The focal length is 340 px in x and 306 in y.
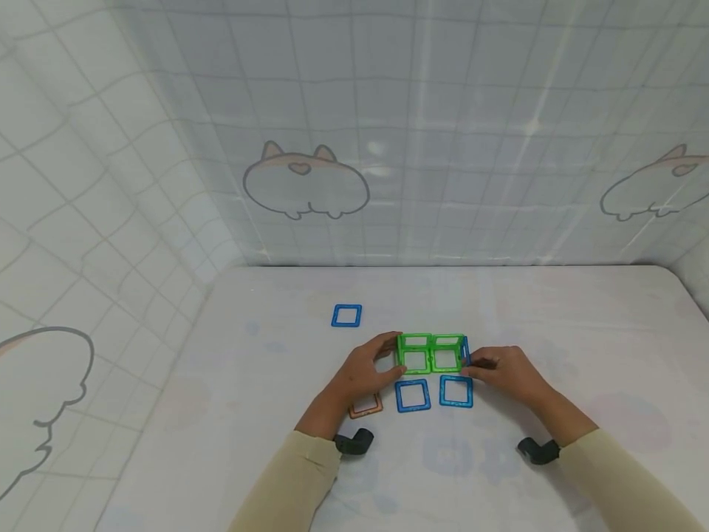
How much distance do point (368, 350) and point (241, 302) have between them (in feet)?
1.055

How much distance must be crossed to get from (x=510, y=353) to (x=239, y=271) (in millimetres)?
608

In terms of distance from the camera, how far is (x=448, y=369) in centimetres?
58.5

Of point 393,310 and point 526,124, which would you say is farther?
point 393,310

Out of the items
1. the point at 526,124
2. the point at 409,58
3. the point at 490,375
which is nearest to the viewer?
the point at 409,58

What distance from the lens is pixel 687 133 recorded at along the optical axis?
43.4 cm

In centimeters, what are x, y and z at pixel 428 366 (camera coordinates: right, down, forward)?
(13.2, 19.6, 59.5)

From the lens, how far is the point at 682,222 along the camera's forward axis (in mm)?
575

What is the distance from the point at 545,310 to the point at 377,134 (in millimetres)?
478

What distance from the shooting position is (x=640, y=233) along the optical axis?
2.019 feet

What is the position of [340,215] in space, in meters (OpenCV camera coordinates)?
(-0.024, -0.103, 0.648)

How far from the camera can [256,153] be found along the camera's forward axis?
1.788 ft

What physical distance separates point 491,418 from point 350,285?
1.291 ft

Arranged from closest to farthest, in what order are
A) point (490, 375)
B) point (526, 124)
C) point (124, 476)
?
point (526, 124) → point (490, 375) → point (124, 476)

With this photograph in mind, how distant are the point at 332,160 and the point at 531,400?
486 millimetres

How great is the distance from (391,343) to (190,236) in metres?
0.426

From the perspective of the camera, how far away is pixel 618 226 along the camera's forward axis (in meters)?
0.604

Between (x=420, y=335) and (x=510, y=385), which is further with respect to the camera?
(x=420, y=335)

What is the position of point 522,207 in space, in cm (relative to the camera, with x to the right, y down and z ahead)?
(30.0, -11.4, 57.5)

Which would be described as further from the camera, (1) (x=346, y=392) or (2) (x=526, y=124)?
(1) (x=346, y=392)

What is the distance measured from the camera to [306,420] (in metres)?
0.509

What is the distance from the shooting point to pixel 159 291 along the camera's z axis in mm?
613

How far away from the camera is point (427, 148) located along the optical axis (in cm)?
50.1
